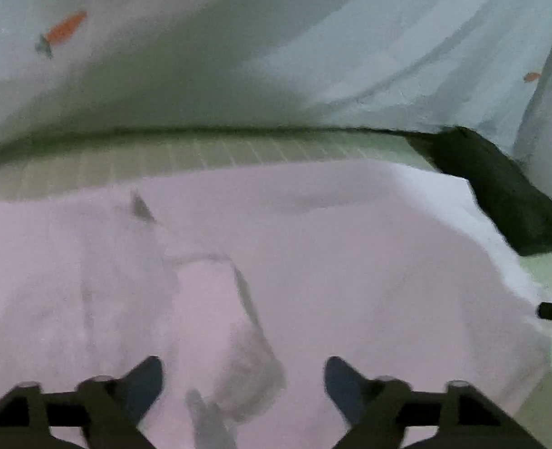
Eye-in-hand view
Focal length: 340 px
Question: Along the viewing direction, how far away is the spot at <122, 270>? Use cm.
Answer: 23.2 cm

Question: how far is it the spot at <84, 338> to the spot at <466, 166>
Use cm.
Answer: 59.4 cm

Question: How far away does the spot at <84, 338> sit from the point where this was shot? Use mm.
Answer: 183 mm

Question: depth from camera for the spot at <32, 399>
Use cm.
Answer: 6.6 cm

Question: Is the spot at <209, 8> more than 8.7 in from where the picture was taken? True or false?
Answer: True

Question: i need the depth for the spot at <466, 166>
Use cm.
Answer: 51.9 cm

